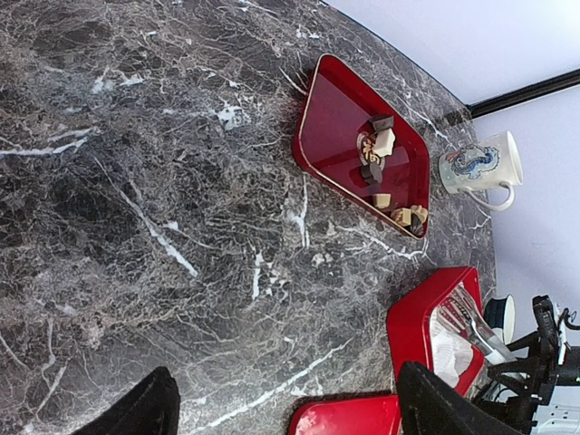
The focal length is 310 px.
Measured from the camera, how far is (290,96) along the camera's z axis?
1.028 ft

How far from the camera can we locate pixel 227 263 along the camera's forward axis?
0.804 feet

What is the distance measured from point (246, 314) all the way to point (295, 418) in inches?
4.51

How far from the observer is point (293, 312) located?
0.274 meters

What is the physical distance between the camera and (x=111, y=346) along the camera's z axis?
181mm

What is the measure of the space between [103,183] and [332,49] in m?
0.333

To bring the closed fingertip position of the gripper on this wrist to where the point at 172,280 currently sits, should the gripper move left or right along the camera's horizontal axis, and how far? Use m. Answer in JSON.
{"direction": "left", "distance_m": 0.083}

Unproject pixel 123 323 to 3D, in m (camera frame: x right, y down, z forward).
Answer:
(-0.110, 0.073, 0.190)

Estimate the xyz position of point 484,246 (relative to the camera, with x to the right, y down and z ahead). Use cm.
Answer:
(45.8, 6.2, 60.2)

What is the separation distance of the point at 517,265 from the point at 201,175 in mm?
802

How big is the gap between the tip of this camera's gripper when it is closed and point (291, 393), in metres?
0.199

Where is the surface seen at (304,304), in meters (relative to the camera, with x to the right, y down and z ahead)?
(0.021, 0.080, 0.283)

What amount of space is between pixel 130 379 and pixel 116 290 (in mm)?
65

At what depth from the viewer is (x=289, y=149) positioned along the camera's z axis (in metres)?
0.301

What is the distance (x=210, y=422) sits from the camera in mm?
210

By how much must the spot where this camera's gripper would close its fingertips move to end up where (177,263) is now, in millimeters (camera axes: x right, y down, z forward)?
(-80, -21, 128)

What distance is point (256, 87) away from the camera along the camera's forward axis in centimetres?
28.8

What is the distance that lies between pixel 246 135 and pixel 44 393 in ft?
0.874

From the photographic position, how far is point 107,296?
0.186 meters

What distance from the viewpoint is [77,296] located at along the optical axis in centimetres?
17.4

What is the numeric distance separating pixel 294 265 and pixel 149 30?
0.255m

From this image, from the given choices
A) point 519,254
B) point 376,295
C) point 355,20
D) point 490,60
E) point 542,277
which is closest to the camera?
point 376,295

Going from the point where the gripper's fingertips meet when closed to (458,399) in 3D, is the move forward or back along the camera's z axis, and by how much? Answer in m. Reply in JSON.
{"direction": "back", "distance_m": 0.030}

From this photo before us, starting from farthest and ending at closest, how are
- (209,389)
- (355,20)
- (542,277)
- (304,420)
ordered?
(542,277)
(355,20)
(304,420)
(209,389)

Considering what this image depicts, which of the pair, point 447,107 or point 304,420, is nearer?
point 304,420

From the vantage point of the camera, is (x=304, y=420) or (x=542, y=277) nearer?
(x=304, y=420)

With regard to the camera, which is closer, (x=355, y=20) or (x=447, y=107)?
(x=355, y=20)
